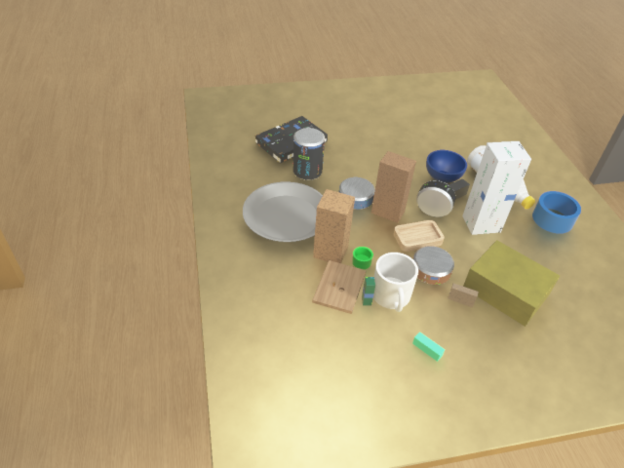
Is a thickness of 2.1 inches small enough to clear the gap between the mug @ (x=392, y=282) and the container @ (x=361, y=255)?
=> nope
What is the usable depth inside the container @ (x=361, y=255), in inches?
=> roughly 0.8 inches
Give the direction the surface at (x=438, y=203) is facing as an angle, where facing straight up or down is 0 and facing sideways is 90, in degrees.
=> roughly 90°
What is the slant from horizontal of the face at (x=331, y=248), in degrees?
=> roughly 90°
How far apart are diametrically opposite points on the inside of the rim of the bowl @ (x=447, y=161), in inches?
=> roughly 3.6 inches
